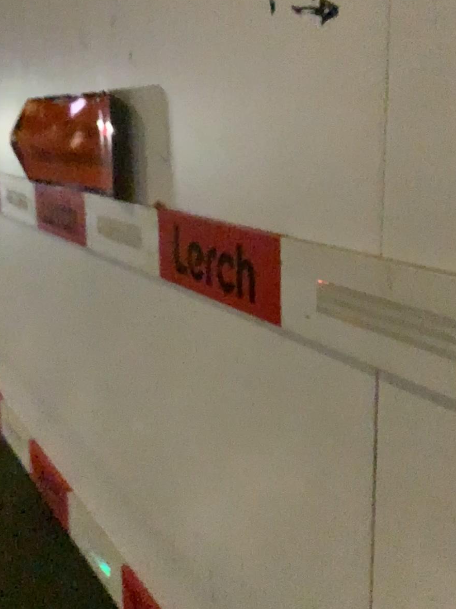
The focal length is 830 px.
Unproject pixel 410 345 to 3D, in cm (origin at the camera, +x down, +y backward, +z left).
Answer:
(5, -103, -23)

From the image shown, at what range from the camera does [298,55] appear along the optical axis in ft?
4.01

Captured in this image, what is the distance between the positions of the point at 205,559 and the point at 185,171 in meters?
0.80

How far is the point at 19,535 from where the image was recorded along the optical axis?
267 centimetres

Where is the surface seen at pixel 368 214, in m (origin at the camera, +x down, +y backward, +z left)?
(-0.12, -1.12, -0.19)

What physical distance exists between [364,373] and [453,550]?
10.3 inches

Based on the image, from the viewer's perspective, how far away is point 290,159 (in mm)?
1276

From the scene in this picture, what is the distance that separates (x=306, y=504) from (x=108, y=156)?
0.98 m

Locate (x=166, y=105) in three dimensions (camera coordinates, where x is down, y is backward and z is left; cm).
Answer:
(-40, -168, 12)

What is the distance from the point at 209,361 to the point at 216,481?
24cm

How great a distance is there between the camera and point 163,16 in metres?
1.63

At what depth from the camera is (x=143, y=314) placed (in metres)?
1.90

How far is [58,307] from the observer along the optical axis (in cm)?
255

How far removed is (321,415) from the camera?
4.17 ft

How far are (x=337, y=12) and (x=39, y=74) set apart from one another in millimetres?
1533

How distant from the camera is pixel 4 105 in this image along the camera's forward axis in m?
2.83

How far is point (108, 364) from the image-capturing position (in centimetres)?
215
